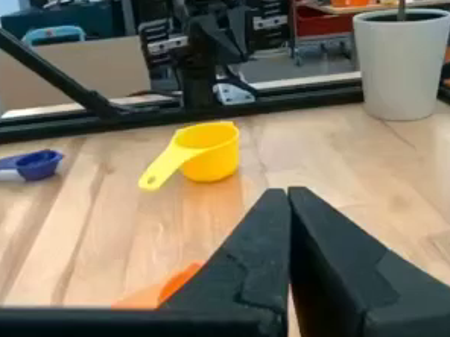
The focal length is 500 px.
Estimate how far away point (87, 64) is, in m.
2.050
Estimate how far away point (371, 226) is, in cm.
44.2
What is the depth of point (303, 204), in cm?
9.6
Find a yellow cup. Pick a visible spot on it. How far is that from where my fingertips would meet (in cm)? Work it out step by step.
Where the fingertips would meet: at (284, 209), depth ≈ 10.9 cm
Yellow cup: at (199, 152), depth ≈ 52.2 cm
Ahead = object depth − fingertip depth = 52.2 − 10.9 = 41.3 cm
Right of the fingertips ≈ -4.9 cm
Down from the fingertips ≈ 1.0 cm
Total distance = √(ahead² + right² + down²) = √(41.3² + (-4.9)² + 1.0²) = 41.6 cm
